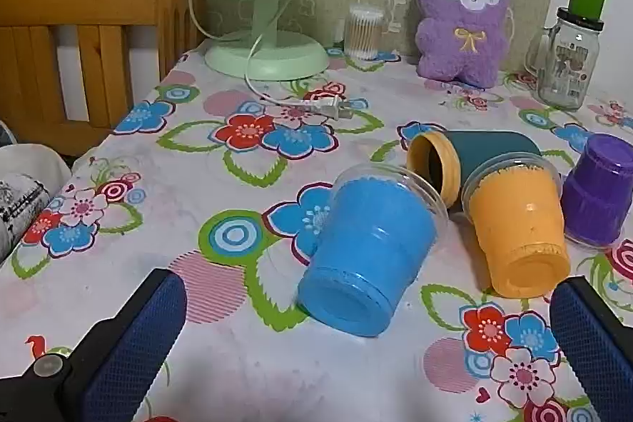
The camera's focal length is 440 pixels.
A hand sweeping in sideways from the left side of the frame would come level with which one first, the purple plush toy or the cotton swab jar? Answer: the cotton swab jar
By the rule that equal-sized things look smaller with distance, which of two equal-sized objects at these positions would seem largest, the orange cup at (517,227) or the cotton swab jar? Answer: the orange cup
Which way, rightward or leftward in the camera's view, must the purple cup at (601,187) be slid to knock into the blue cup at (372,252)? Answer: leftward
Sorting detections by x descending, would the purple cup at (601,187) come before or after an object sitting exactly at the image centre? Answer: before
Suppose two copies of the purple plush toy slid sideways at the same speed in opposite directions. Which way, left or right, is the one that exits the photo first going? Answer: right
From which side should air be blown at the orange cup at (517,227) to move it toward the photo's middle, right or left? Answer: right
